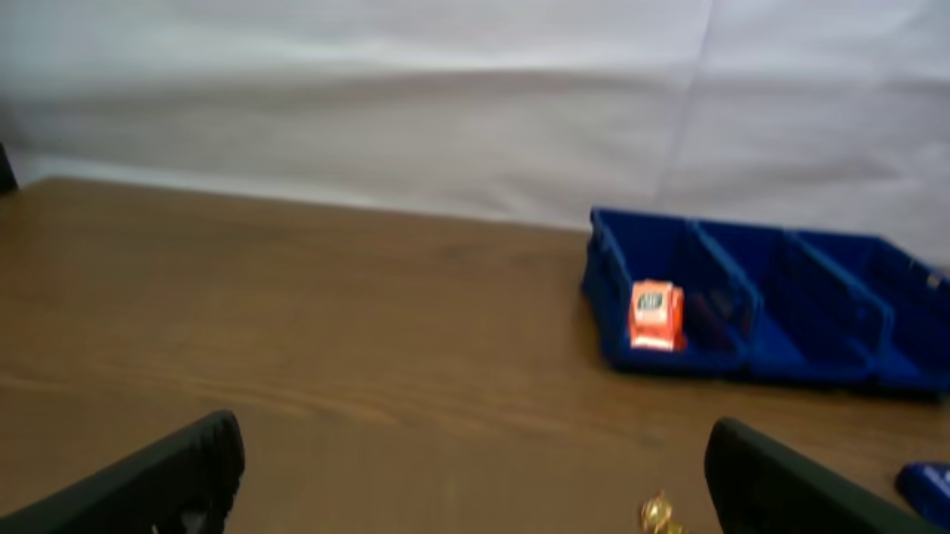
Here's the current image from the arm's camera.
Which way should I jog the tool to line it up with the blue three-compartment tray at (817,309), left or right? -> Right
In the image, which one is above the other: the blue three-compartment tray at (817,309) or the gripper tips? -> The blue three-compartment tray at (817,309)
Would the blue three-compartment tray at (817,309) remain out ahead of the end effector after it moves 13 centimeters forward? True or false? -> True
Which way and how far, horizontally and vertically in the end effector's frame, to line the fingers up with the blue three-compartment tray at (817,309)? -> Right: 28.6 centimeters and down: 14.2 centimeters
